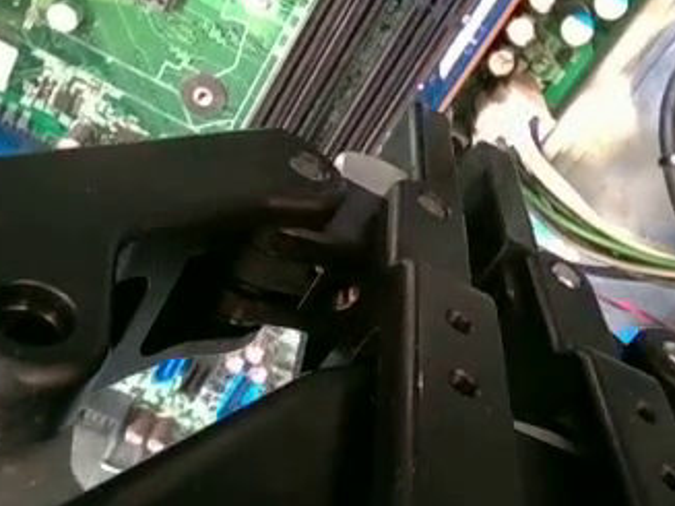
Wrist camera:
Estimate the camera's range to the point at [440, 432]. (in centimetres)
7.5 centimetres
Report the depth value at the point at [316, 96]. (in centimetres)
20.6 centimetres
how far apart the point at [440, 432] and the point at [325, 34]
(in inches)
5.6 inches
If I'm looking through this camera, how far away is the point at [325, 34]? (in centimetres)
19.7 centimetres
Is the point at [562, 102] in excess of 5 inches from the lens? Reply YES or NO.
YES
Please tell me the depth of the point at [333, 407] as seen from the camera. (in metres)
0.083 metres
